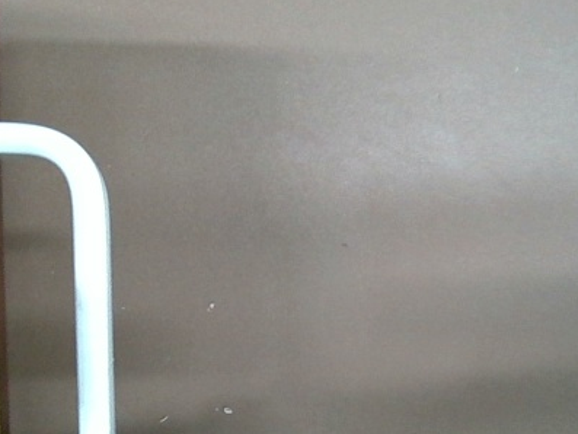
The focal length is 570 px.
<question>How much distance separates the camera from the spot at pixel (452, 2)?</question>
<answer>31.1 cm.</answer>
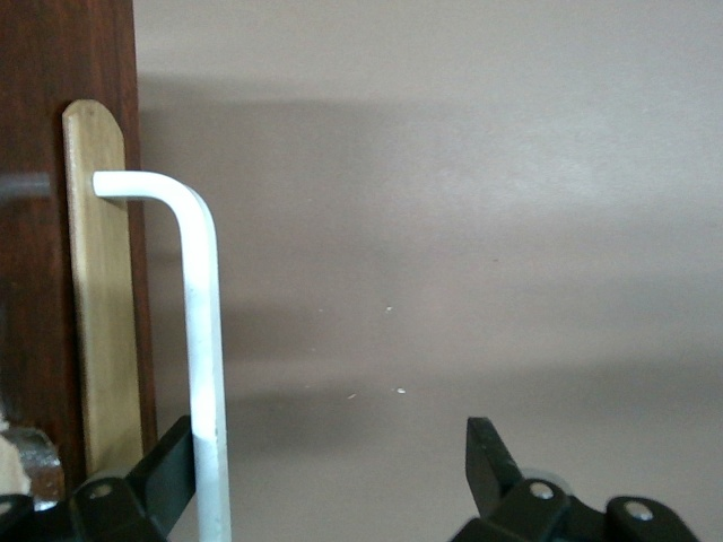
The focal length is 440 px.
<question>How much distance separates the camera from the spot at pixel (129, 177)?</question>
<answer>13.0 cm.</answer>
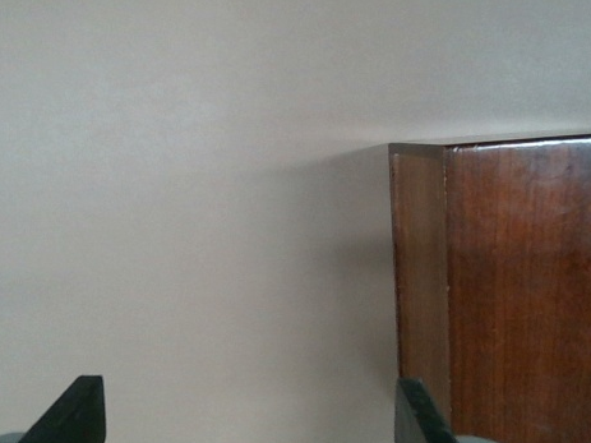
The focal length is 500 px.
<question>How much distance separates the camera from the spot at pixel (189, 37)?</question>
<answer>56.7 cm.</answer>
